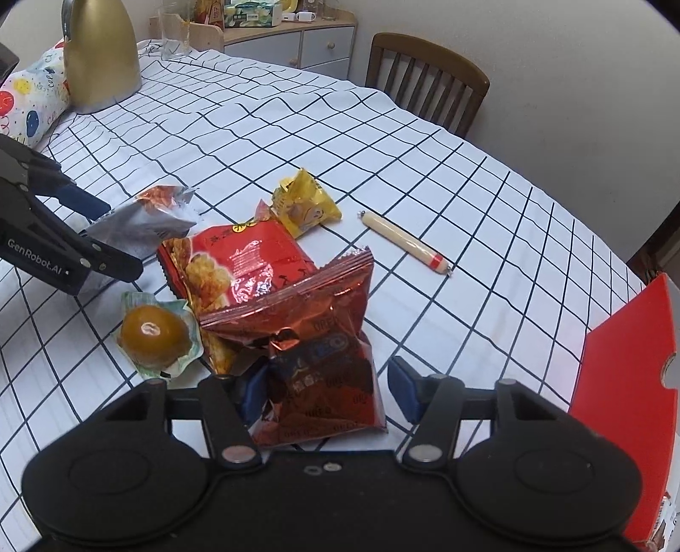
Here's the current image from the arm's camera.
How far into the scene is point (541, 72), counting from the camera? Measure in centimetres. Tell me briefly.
63.7 cm, roughly.
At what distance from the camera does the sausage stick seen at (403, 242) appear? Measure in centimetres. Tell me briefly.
It's roughly 25.6 cm from the lens.
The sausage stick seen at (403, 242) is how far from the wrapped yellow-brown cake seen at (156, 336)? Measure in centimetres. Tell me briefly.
My estimate is 19.7 cm.
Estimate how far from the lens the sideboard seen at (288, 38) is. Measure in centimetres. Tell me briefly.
Its depth is about 66.9 cm.
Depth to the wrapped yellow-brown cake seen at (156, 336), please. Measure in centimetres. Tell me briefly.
About 15.8 cm.
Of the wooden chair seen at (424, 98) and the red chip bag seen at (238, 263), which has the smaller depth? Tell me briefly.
The red chip bag is closer to the camera.
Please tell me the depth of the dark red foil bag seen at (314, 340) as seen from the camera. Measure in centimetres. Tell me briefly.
Roughly 12.1 cm from the viewpoint.
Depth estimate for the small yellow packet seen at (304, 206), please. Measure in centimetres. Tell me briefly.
Approximately 23.0 cm.
